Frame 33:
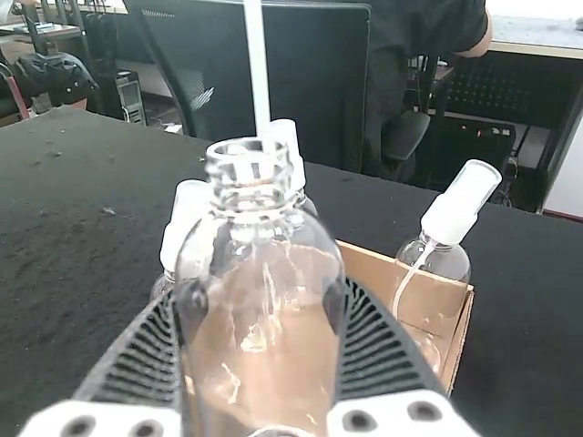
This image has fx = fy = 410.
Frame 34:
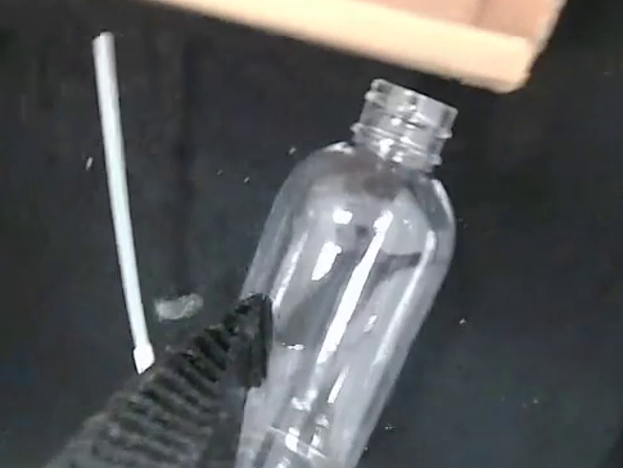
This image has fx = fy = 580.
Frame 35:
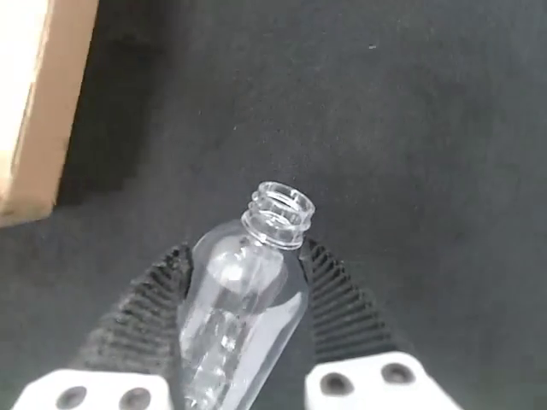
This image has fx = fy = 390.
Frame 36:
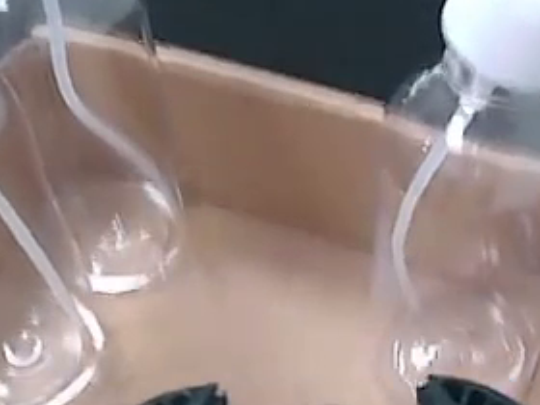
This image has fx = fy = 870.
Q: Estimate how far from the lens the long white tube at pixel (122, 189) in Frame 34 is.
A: Roughly 6.2 inches
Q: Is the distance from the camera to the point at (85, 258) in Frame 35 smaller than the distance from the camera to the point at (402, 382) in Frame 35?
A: No
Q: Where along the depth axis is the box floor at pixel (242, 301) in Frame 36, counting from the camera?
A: Roughly 9.1 inches
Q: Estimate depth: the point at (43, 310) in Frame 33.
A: Roughly 12.2 inches
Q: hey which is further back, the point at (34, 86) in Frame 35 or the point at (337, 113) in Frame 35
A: The point at (337, 113) in Frame 35
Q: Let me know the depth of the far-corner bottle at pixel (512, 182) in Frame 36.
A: Roughly 5.9 inches
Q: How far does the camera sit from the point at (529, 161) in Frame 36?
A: Roughly 5.8 inches
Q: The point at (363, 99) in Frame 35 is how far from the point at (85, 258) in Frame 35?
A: Roughly 5.6 inches
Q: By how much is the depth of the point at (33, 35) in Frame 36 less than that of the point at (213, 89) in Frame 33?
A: 21.4 inches
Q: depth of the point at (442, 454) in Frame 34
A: Roughly 6.8 inches
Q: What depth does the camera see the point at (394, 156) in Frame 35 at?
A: Roughly 7.4 inches
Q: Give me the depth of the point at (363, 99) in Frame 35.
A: Roughly 7.2 inches
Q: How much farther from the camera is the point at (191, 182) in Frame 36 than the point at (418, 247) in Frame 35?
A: 2.3 inches
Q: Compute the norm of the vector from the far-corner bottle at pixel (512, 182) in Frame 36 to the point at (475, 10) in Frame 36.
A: Roughly 1.3 inches
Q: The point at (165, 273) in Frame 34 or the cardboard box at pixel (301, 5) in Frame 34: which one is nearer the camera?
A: The cardboard box at pixel (301, 5) in Frame 34
